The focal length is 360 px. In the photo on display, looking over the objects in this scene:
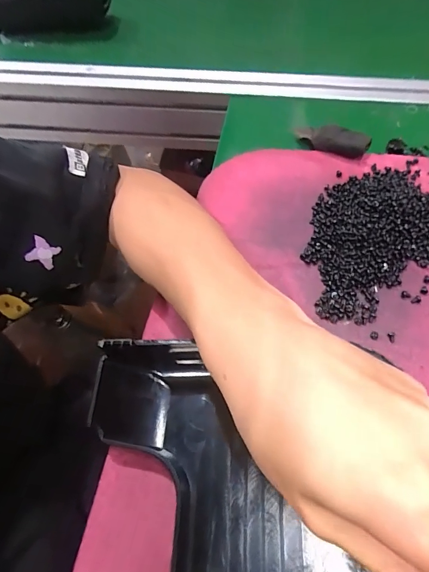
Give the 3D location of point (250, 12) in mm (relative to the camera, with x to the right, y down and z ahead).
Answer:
(83, -597, 769)

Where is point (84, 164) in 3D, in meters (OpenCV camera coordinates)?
(-0.096, -0.094, 0.293)

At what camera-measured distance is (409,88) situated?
13.92 inches

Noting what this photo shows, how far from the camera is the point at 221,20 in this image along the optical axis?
0.835 metres

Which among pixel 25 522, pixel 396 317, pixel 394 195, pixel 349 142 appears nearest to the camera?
pixel 396 317

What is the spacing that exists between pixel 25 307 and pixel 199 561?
221mm

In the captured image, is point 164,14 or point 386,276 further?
point 164,14

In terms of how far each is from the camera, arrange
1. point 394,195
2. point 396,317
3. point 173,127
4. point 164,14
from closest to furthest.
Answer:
point 396,317
point 394,195
point 173,127
point 164,14

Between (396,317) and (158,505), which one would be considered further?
(396,317)

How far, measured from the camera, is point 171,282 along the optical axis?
208 millimetres

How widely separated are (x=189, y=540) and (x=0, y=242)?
215 mm

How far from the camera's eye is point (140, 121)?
457mm

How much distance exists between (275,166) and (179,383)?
201 millimetres

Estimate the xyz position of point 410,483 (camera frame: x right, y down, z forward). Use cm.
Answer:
(5.7, 5.7, 10.0)

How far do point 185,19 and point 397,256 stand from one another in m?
0.992

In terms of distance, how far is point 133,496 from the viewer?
21.4 centimetres

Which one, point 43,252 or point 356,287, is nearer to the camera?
point 356,287

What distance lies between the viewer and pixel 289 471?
0.412 ft

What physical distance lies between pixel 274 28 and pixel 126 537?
915mm

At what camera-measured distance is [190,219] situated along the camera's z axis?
0.785ft

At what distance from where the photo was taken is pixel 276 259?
27.0 cm

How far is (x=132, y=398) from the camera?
235 millimetres

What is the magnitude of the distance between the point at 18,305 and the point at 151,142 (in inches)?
10.71
